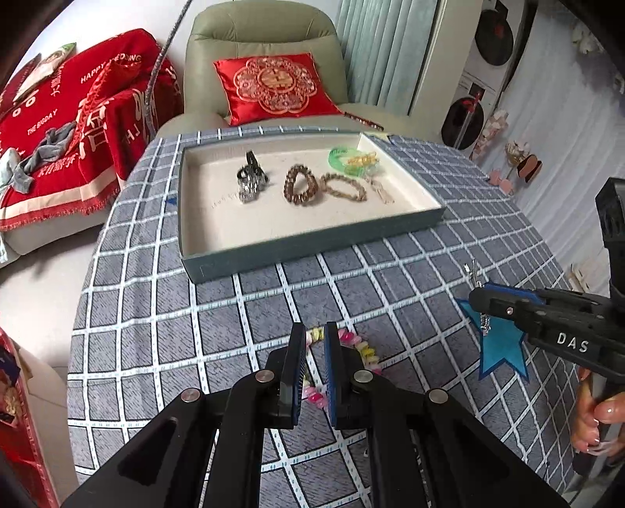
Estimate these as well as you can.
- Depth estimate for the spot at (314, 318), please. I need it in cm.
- 18.6 centimetres
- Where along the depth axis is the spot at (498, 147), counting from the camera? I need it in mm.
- 1497 millimetres
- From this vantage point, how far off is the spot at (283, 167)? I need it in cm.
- 30.9 centimetres
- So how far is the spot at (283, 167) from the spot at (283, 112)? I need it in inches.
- 21.7 inches
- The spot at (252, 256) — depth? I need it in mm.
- 189 millimetres
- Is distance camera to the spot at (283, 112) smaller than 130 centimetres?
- yes
